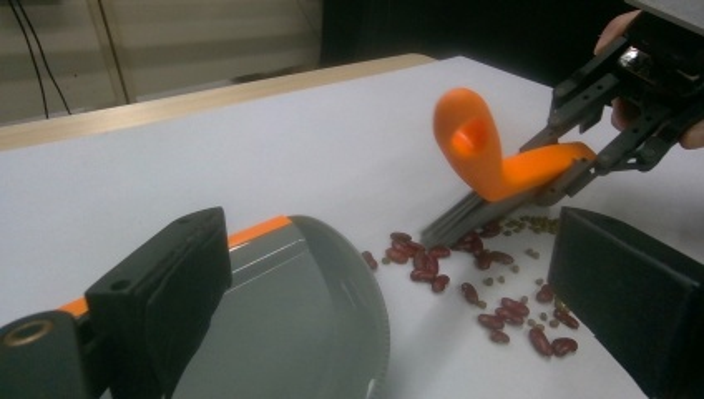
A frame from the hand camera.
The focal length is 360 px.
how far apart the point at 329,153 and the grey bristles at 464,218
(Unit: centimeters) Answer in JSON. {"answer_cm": 14.8}
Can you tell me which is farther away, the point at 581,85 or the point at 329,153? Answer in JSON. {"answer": "point at 329,153"}
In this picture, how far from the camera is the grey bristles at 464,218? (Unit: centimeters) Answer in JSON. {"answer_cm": 24.5}
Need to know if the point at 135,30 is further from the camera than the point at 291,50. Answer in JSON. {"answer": false}
